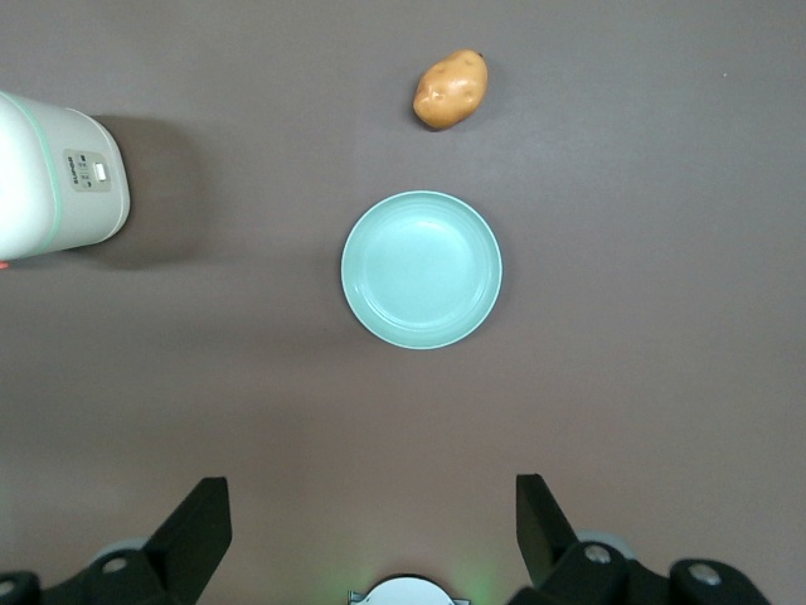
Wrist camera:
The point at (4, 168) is 7.1 in above the work surface.
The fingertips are 18.8 in off the work surface.
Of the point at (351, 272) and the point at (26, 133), the point at (351, 272) is lower.
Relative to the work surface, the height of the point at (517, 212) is 0.0 in.
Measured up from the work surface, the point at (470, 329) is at 0.8 in.
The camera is 24.3 in above the work surface.
